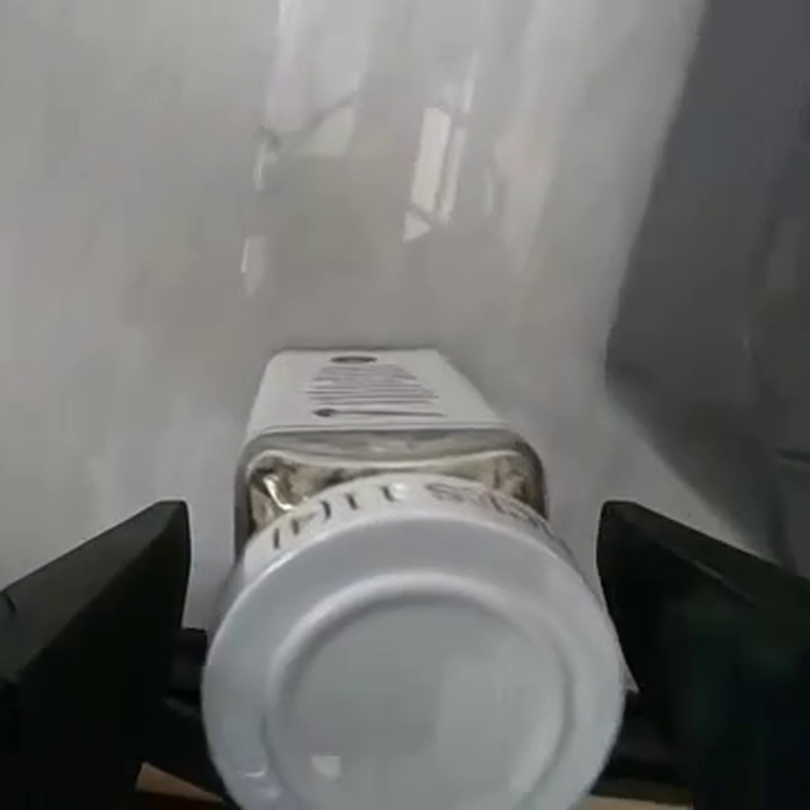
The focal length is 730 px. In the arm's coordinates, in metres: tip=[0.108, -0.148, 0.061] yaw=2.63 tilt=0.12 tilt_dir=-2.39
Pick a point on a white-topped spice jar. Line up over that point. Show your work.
White-topped spice jar: at (399, 655)
Spot straight below the gripper: (403, 538)
Gap right in the image ≈ -0.005 m
Gap up in the image ≈ 0.001 m
Image right, in the arm's axes = (cos(yaw), sin(yaw)) = (cos(2.63), sin(2.63)) = (-0.872, 0.490)
Image up, in the arm's axes = (-sin(yaw), cos(yaw)) = (-0.490, -0.872)
Move = gap right × image right + gap up × image up = -0.005 × (-0.872, 0.490) + 0.001 × (-0.490, -0.872) = (0.004, -0.003) m
Goal = tip + move = (0.108, -0.148) + (0.004, -0.003) = (0.112, -0.151) m
Distance to move = √(0.004² + (-0.003)²) = 0.005 m
Already lined up (within 0.02 m)? 0.005 < 0.02, so yes
